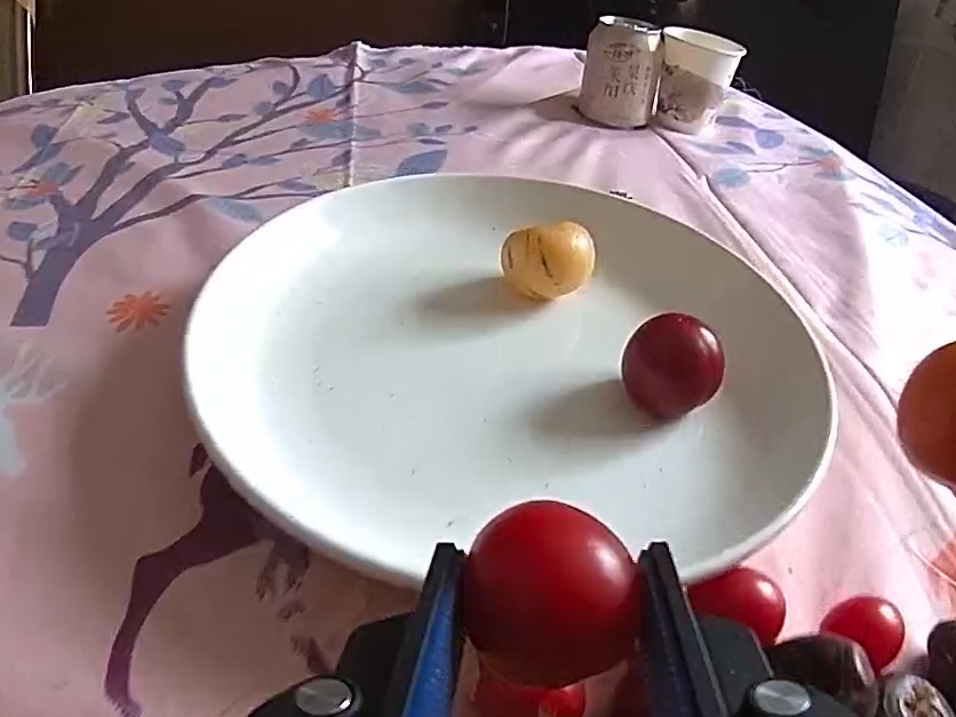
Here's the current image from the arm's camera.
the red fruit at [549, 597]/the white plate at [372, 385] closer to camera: the red fruit
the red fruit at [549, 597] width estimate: 2.9 centimetres
